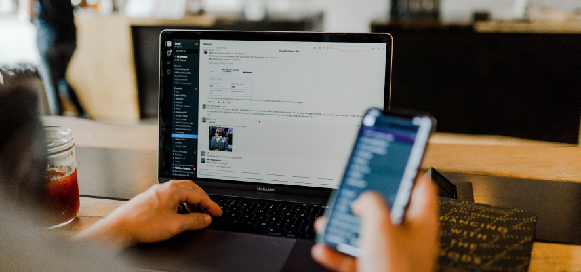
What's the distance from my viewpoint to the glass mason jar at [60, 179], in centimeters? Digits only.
54.0

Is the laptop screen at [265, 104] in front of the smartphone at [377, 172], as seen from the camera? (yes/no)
no

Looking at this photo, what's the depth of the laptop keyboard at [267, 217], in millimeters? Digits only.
555

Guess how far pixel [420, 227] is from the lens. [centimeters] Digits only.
36.6

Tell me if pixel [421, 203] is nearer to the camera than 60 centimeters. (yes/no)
yes

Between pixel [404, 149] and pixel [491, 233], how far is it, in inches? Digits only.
5.7

